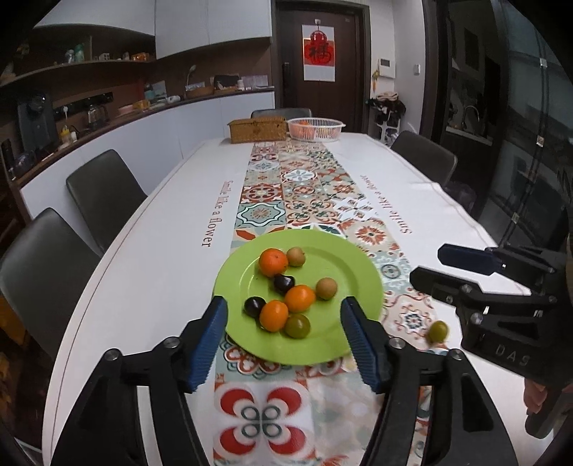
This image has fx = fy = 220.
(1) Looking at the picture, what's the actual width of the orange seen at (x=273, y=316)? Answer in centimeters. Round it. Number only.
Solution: 3
